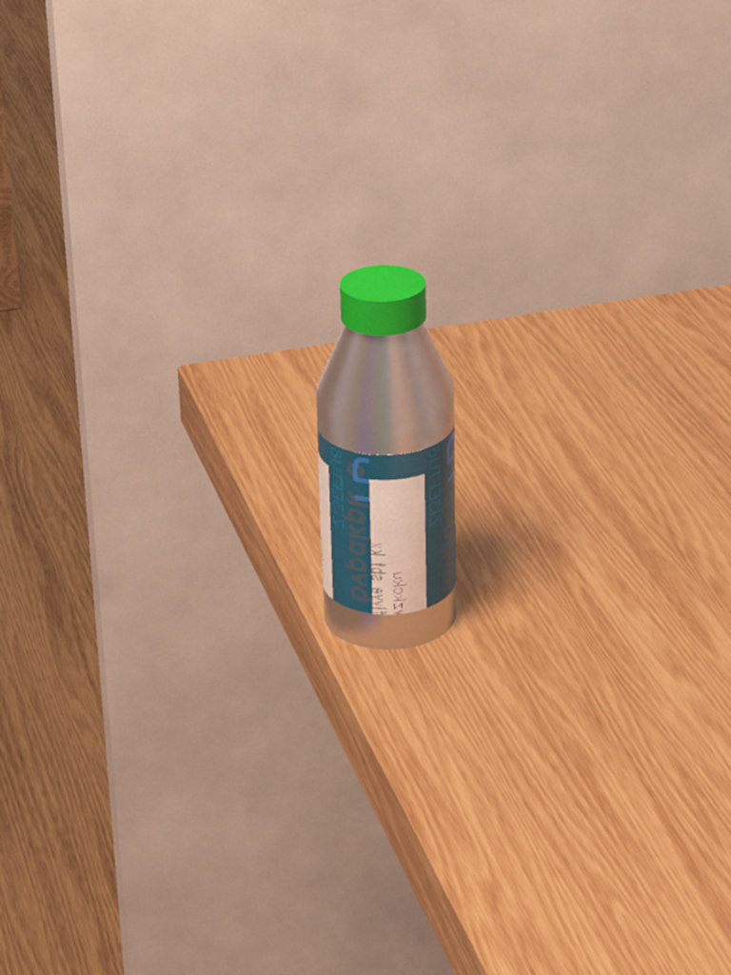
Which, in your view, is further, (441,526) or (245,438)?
(245,438)

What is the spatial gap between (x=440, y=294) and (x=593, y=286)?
8.5 cm

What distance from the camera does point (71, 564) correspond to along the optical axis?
2.86 meters

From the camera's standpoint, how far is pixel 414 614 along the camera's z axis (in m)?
1.04

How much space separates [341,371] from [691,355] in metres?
0.28

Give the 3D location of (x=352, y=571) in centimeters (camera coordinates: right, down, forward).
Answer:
(-0.5, 3.0, 103.4)

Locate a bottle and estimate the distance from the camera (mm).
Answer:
(386,467), 1009 mm

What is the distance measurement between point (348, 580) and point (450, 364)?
0.749 feet

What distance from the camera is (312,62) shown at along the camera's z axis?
142.2 cm

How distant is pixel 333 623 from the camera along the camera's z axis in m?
1.05

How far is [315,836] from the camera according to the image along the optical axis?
164.7 centimetres

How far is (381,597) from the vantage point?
1.03m

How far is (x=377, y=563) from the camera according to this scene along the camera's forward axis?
3.374ft

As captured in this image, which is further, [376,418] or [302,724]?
[302,724]

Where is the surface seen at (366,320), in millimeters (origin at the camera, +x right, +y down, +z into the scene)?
(0, -58, 993)

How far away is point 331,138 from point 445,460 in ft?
1.50

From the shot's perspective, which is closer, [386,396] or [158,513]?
[386,396]

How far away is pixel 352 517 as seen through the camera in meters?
1.02
